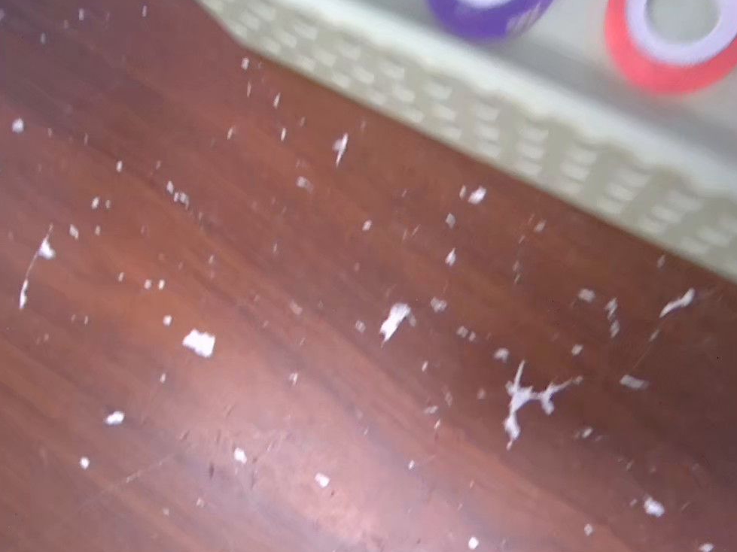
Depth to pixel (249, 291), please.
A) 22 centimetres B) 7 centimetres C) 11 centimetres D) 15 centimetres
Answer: A) 22 centimetres
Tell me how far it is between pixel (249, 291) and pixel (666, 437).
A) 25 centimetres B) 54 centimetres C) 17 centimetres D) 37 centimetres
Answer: C) 17 centimetres
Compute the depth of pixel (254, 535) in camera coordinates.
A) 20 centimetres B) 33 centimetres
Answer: A) 20 centimetres
